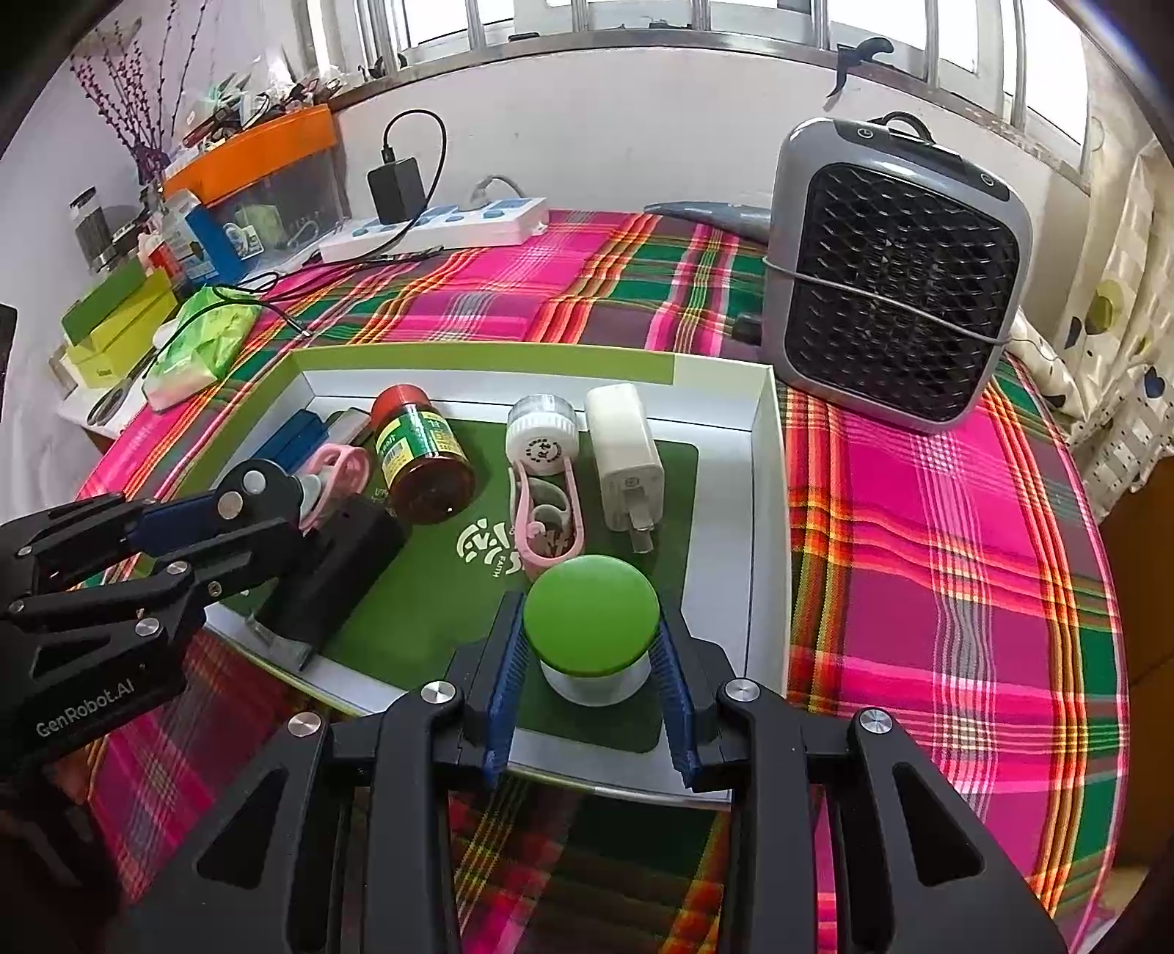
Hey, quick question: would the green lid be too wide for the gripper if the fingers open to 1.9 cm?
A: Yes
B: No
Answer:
A
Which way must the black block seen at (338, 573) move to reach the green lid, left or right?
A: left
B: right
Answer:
B
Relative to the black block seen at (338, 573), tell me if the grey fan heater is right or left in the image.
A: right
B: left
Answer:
A
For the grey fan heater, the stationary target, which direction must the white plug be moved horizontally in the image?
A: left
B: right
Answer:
B
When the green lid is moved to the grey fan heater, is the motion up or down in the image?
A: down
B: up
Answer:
B
